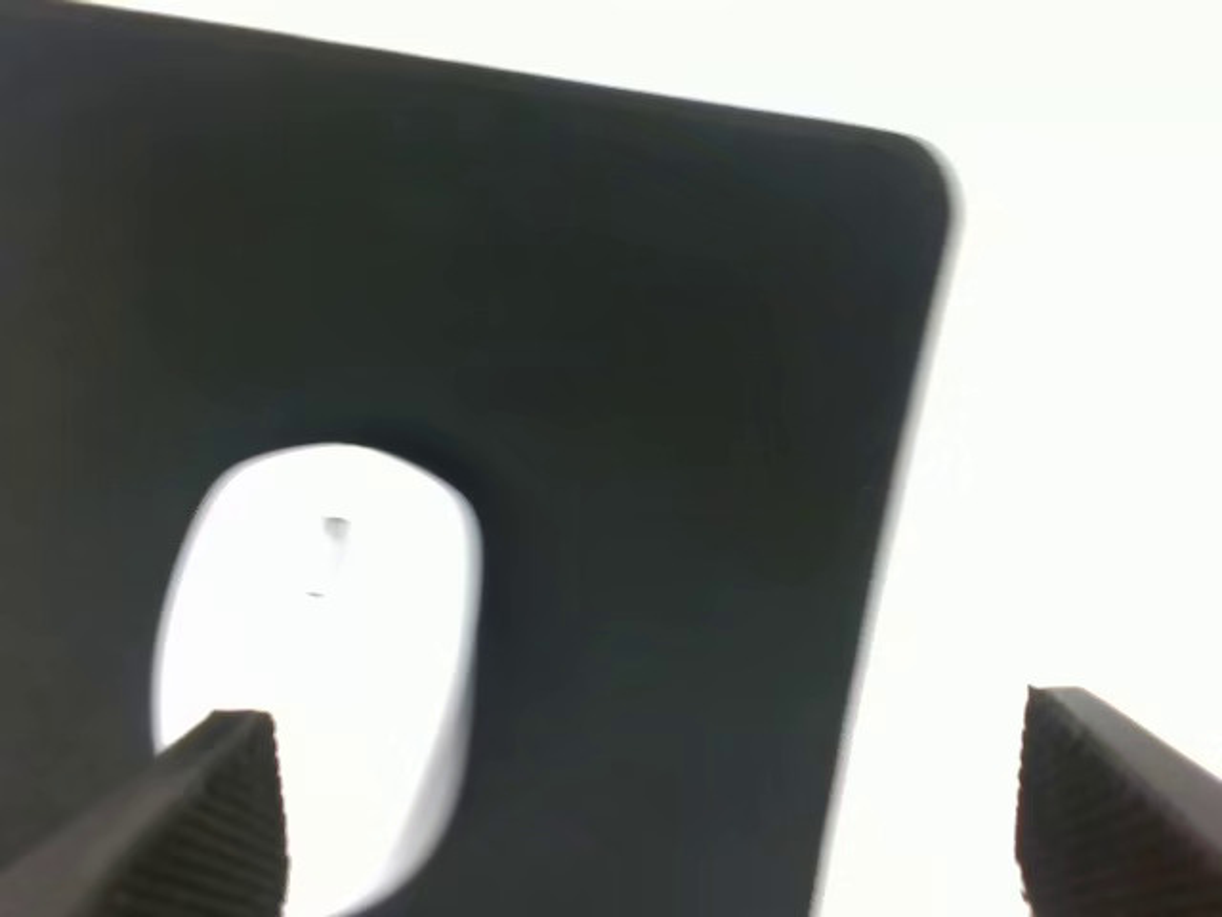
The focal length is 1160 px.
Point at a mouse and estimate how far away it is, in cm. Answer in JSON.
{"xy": [316, 652], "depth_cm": 26.3}
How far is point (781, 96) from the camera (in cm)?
26.6
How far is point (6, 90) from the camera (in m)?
0.263
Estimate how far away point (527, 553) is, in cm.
27.1
